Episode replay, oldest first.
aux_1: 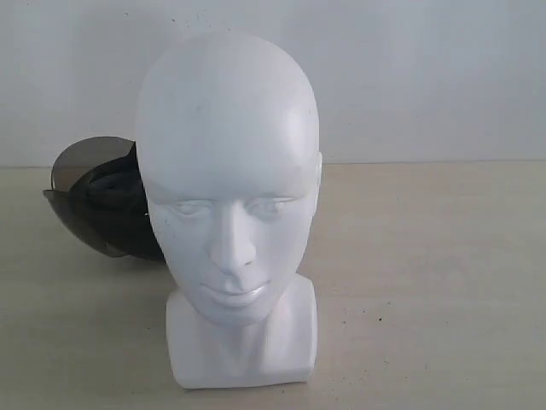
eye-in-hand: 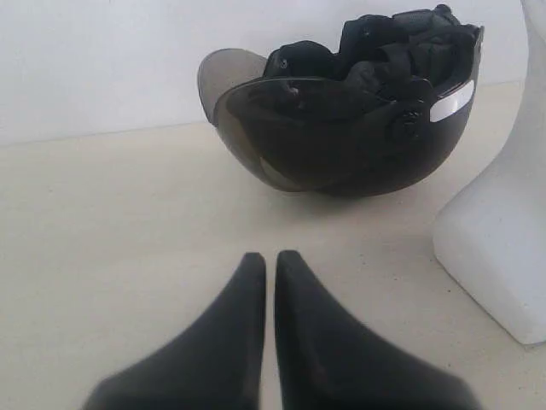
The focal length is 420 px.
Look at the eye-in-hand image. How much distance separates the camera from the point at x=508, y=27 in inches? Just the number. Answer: 26.8
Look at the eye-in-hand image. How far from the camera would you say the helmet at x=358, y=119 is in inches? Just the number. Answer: 12.8
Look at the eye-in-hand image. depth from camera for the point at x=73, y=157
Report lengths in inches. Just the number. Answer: 24.0
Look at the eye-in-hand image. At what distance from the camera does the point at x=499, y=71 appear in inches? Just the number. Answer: 28.7
